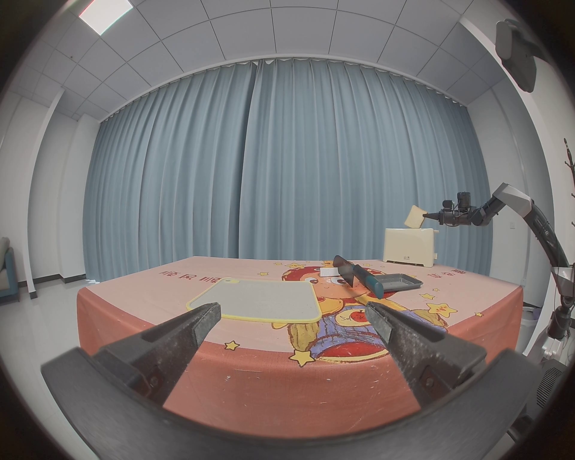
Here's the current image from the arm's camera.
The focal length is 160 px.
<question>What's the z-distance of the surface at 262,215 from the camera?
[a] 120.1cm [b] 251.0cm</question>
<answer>a</answer>
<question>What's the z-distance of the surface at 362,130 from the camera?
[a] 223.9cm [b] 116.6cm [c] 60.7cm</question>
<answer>b</answer>
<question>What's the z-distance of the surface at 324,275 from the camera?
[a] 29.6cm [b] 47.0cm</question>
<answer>b</answer>
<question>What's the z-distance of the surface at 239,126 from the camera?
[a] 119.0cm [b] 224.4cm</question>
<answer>a</answer>
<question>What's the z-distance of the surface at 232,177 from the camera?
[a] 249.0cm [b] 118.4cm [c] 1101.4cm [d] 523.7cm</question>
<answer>b</answer>
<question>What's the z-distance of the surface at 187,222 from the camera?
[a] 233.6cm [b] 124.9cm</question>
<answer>b</answer>
